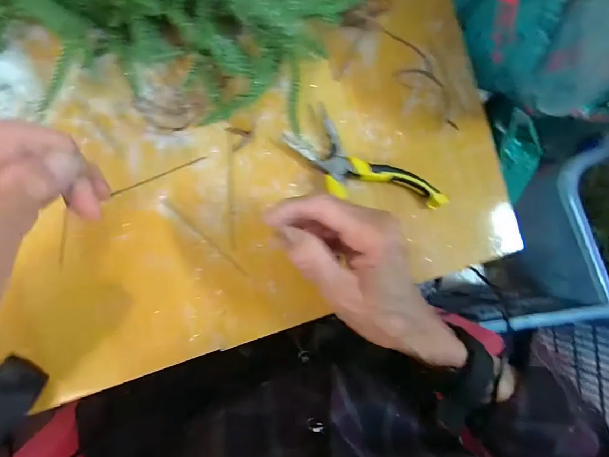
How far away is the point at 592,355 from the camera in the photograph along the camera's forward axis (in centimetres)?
69.9

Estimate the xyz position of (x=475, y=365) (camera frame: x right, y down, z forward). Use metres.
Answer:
(0.119, 0.095, 0.251)

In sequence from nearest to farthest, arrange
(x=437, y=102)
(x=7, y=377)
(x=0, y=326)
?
(x=7, y=377), (x=0, y=326), (x=437, y=102)

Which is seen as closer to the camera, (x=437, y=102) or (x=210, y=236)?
(x=210, y=236)

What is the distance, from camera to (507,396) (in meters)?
0.26

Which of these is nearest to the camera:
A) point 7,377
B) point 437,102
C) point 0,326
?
point 7,377

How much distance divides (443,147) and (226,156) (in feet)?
0.65

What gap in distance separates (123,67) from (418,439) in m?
0.38

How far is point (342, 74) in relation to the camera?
1.051 ft

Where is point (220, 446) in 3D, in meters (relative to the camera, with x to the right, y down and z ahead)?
(-0.061, 0.158, 0.263)

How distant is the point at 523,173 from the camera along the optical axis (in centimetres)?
60.8

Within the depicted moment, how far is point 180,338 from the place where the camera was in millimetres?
293

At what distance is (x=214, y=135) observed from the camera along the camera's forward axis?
0.990 ft

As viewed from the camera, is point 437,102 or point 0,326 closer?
point 0,326

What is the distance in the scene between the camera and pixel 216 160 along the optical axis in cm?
30.3

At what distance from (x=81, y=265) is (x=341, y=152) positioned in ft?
0.75

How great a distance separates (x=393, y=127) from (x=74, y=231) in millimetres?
280

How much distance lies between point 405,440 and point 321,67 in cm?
32.0

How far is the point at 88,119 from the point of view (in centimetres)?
28.6

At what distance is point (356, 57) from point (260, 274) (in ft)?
0.68

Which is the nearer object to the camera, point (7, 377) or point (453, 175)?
point (7, 377)

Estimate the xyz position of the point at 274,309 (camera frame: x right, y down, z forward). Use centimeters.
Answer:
(-2.6, 6.9, 30.5)

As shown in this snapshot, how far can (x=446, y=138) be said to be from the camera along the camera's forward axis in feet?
1.11
